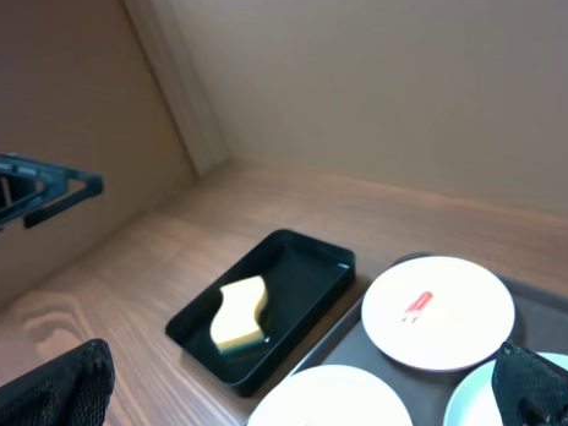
Which of these two is further from the camera: the spot at pixel column 202, row 126, the spot at pixel column 37, row 138? Reply in plain English. Answer: The spot at pixel column 202, row 126 is the more distant one.
Compare the depth of the spot at pixel column 207, row 178 and the spot at pixel column 563, row 71; which is closer to the camera? Reply in plain English. Answer: I'd say the spot at pixel column 563, row 71.
Camera distance of the spot at pixel column 224, row 268, in millimetres? Reply in plain English. Answer: I'd estimate 741mm.
How far into the scene is the spot at pixel column 173, row 416, counting from the camera, in millimetres? Reply in plain English. Answer: Somewhere near 516mm.
What depth would a depth sensor at the camera report for the spot at pixel column 457, row 170, in millimetres? Reply in plain English. Answer: Approximately 668mm.
